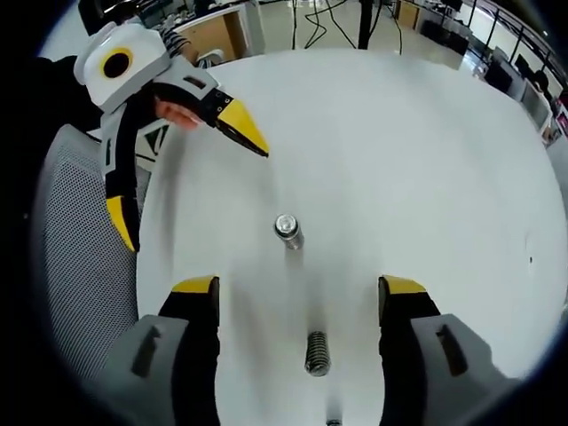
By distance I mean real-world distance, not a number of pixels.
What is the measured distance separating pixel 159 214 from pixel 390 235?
253 mm

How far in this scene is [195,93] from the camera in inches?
4.74

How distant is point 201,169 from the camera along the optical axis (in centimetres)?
20.5

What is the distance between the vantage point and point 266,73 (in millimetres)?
283

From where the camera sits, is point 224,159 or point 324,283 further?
point 224,159

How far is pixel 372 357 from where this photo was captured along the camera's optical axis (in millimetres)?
110

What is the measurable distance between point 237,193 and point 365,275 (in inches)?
5.69

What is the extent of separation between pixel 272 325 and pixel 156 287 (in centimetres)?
13.1

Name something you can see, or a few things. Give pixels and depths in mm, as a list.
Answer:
- upright spring (287, 228): 119 mm

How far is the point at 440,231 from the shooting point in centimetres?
14.9

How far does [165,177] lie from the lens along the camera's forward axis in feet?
0.683

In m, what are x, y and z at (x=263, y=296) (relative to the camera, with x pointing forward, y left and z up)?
(0.144, 0.024, -0.077)

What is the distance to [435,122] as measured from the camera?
210 mm

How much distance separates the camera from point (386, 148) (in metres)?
0.195

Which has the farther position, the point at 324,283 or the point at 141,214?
the point at 141,214

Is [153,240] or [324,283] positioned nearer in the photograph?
[324,283]

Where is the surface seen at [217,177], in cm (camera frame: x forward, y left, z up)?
(19.7, 8.2, 3.1)

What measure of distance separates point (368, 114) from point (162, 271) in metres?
0.314
